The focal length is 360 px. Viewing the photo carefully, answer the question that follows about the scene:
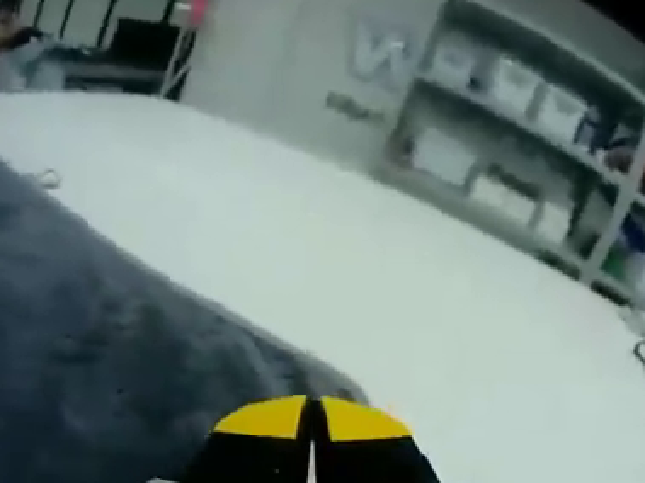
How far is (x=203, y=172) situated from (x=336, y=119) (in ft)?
7.303

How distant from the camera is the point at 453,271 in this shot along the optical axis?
48.6 centimetres

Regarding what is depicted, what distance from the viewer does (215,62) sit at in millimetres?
2446

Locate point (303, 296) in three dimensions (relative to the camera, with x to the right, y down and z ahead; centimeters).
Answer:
(-1.5, 4.4, 28.5)

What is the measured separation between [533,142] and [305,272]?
254.7 centimetres

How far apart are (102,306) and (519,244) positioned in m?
2.679

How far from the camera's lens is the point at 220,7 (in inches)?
90.60

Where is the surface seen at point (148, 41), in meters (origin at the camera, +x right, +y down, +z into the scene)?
(-1.673, -1.954, 2.825)

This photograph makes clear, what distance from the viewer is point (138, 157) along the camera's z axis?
437 millimetres

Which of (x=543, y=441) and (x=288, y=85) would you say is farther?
(x=288, y=85)

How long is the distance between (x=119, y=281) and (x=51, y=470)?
0.139 metres

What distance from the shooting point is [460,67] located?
181.9 centimetres

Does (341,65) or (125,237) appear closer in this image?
(125,237)

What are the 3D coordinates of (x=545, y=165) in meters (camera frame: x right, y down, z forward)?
(1.633, -0.538, 2.230)

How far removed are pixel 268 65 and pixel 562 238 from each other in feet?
7.810

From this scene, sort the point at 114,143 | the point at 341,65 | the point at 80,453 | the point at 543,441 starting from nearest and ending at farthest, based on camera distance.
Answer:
the point at 80,453 < the point at 543,441 < the point at 114,143 < the point at 341,65

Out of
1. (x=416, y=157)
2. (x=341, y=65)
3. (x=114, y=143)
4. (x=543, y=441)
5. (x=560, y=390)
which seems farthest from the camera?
(x=341, y=65)

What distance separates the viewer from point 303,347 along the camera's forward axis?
0.226 metres

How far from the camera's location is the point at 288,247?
35.7 centimetres

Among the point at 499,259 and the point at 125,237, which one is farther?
the point at 499,259

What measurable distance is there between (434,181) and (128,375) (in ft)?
6.937

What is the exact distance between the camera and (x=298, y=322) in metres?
0.251

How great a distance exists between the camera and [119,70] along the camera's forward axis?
6.688ft
